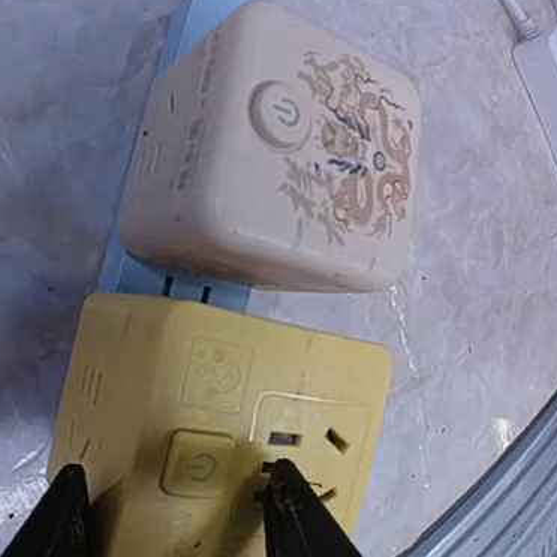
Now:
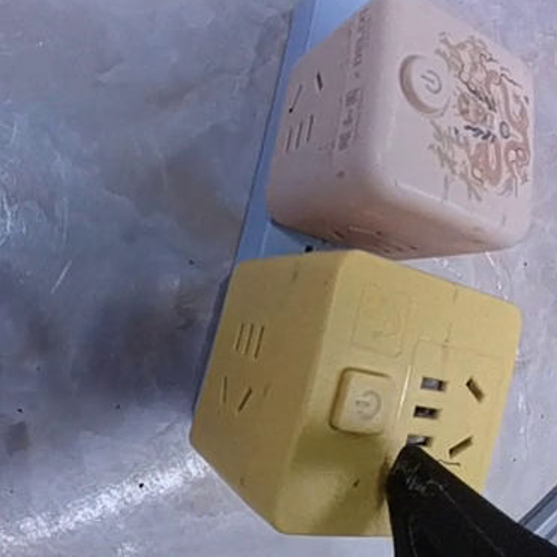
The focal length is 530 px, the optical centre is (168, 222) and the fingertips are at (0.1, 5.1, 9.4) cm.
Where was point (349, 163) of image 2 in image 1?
[185, 207]
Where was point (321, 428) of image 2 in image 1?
[152, 490]
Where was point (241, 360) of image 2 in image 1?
[84, 405]
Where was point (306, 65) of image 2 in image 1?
[164, 82]
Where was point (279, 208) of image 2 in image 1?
[130, 240]
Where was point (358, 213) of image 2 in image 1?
[201, 257]
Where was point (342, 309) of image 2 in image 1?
[169, 366]
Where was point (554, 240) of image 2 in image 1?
[457, 252]
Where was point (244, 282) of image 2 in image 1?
[90, 320]
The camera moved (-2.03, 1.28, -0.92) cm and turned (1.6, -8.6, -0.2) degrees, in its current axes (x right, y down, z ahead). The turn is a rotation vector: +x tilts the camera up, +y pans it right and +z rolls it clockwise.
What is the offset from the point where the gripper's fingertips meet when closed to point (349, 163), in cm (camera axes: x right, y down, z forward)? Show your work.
In image 1: (185, 207)
Lens distortion: too large to triangulate
Depth by eye ≈ 10.9 cm
Right of the camera ≈ 3.9 cm
Down from the camera ≈ -1.3 cm
Offset = (right, down, depth) - fingertips = (3.9, -1.3, 10.9) - (0.1, 5.1, 9.4) = (3.8, -6.4, 1.5) cm
Is that point where the fingertips would close? no
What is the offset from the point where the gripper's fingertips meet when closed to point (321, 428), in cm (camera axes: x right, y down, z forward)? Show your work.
In image 1: (152, 490)
Lens distortion: too large to triangulate
Depth by eye ≈ 9.3 cm
Right of the camera ≈ 2.9 cm
Down from the camera ≈ 4.0 cm
Offset = (right, down, depth) - fingertips = (2.9, 4.0, 9.3) - (0.1, 5.1, 9.4) = (2.8, -1.1, -0.1) cm
Is that point where the fingertips would close? maybe
